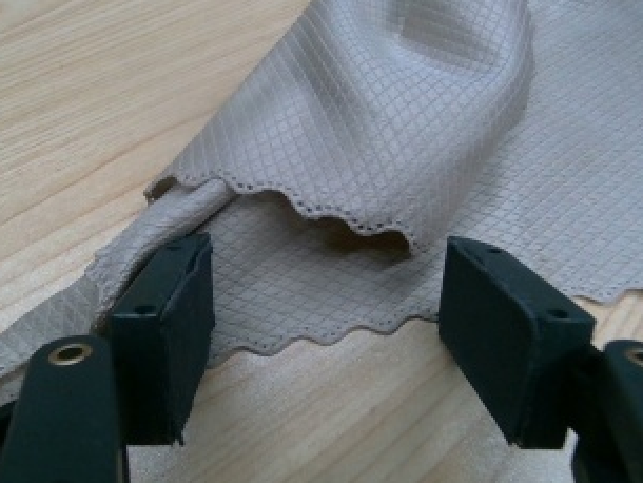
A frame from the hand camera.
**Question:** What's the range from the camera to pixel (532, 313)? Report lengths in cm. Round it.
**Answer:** Close to 7 cm.

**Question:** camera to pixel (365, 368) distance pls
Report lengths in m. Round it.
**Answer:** The depth is 0.10 m.

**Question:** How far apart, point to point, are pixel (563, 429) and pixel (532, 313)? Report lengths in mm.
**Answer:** They're about 19 mm apart.

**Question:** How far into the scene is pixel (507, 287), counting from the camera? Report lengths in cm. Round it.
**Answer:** Pixel (507, 287) sits about 8 cm away.

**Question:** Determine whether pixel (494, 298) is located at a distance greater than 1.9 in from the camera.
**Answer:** Yes

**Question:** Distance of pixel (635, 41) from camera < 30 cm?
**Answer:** Yes

